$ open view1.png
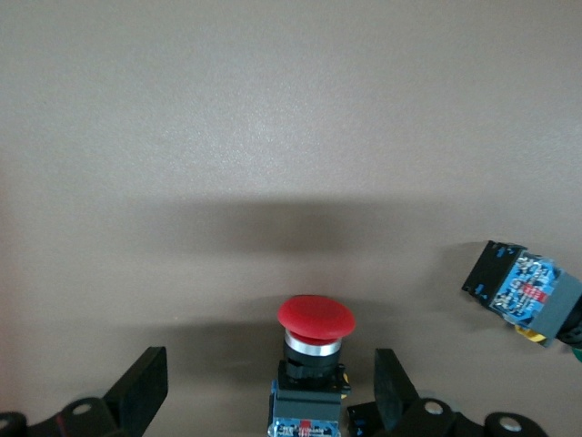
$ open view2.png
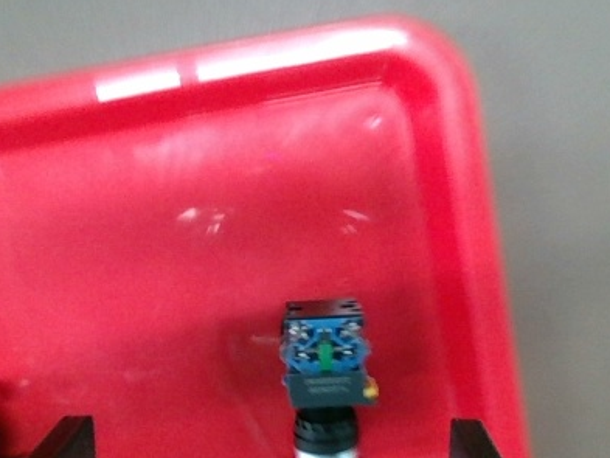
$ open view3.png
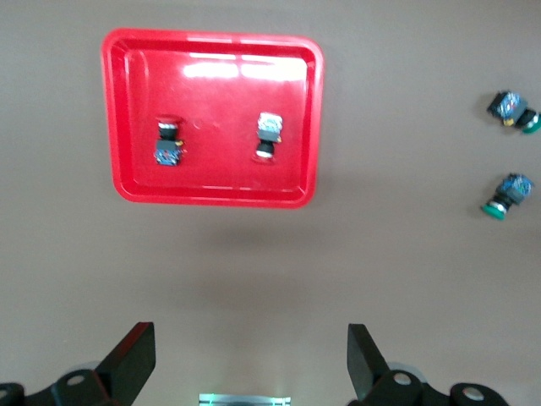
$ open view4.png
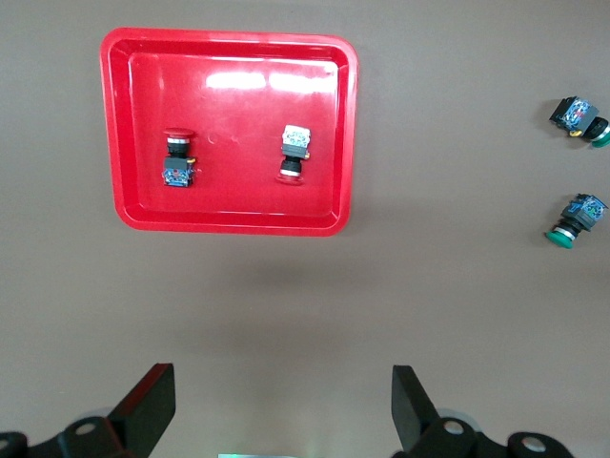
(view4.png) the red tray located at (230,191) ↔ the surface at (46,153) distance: 270 millimeters.
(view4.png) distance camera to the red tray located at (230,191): 544 millimeters.
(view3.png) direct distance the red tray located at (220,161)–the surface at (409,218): 350 millimeters.
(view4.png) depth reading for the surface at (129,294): 586 millimeters.
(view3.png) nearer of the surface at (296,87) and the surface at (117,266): The surface at (296,87).
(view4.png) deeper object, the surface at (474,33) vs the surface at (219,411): The surface at (219,411).
